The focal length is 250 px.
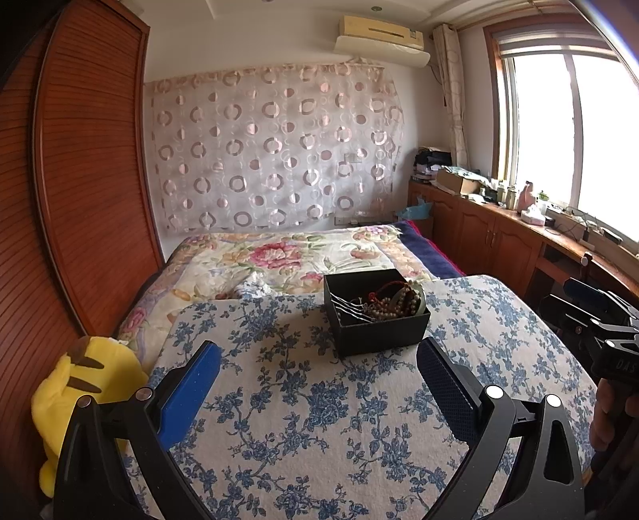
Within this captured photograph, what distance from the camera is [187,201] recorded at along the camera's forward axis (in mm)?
1913

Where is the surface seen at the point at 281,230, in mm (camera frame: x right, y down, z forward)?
(-344, -386, 2223)

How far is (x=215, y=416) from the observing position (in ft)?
0.76

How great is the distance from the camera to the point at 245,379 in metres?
0.28

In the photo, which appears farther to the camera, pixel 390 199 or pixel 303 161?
pixel 390 199

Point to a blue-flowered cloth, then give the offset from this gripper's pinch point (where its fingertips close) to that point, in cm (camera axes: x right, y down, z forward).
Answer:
(320, 400), offset (0.1, 11.5, 12.9)

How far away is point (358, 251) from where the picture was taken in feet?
4.26

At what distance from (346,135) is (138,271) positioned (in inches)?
74.30

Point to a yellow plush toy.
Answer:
(56, 403)

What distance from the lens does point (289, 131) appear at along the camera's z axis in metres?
1.82

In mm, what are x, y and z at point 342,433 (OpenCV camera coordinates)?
(25, 171, 221)

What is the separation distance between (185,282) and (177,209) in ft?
4.51

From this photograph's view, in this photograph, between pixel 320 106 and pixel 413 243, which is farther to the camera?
pixel 320 106

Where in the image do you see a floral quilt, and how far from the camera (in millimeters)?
(280, 256), 1252 millimeters

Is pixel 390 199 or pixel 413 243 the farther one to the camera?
pixel 390 199

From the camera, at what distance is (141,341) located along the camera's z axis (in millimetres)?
586

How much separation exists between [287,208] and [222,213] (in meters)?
0.59

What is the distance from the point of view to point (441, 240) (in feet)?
6.04

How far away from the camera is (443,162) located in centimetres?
189.7

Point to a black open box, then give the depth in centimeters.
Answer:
[378,334], 30.4 centimeters

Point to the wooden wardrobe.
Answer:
(80,180)

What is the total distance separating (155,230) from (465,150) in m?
2.49
